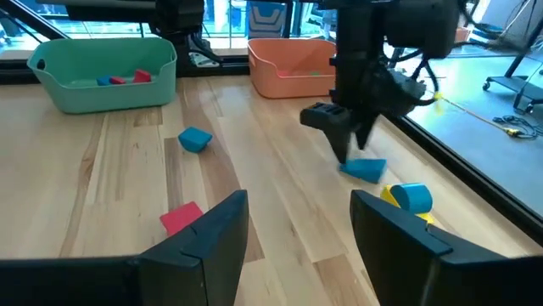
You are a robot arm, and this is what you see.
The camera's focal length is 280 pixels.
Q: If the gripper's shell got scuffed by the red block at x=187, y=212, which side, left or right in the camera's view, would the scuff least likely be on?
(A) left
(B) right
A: B
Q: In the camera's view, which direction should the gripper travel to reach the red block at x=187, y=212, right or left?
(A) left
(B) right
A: A
